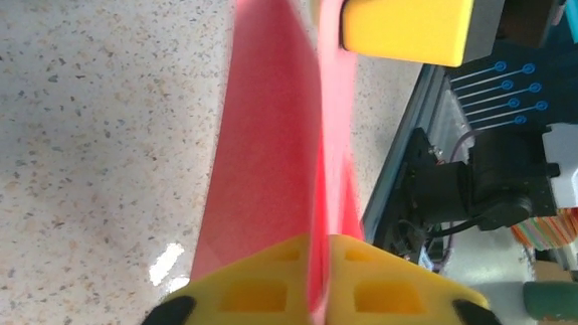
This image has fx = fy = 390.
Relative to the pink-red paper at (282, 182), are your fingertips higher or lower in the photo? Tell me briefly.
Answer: The fingertips are lower in the photo.
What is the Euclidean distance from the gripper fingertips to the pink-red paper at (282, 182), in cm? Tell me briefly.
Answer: approx 2.7 centimetres
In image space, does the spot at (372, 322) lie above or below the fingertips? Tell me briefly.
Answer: In the picture, the spot at (372, 322) is below the fingertips.
